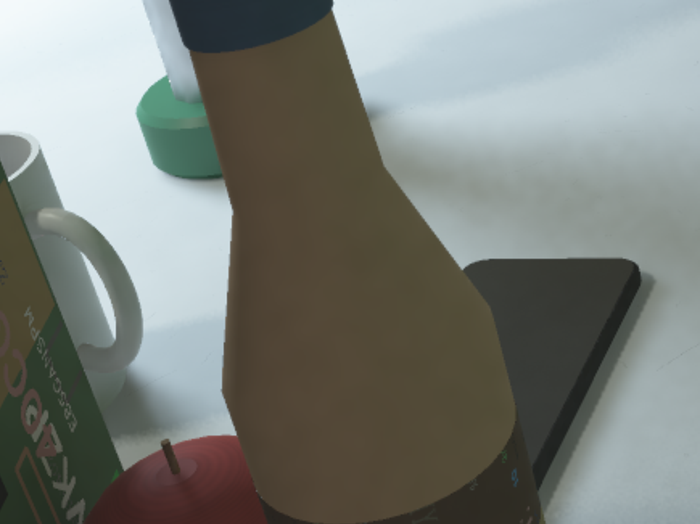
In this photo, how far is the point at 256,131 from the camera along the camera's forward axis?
11.50 inches

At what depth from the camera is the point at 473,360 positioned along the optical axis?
313mm

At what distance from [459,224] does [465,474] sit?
0.37 meters

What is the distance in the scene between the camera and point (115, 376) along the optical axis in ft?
2.05

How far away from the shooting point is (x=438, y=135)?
77.1cm

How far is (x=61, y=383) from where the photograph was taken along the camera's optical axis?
47.8 centimetres

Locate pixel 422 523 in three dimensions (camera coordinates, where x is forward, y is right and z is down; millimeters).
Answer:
(316, 15, 54)

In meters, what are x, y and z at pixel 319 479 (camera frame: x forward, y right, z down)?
(0.313, -0.006, 0.044)

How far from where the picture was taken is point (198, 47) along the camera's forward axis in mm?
288

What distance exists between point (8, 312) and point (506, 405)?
18.0 cm

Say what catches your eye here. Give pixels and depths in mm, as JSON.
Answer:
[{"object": "bottle", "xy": [348, 312], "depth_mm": 302}]

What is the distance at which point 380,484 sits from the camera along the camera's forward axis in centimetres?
31.1

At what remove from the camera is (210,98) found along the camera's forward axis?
295 millimetres
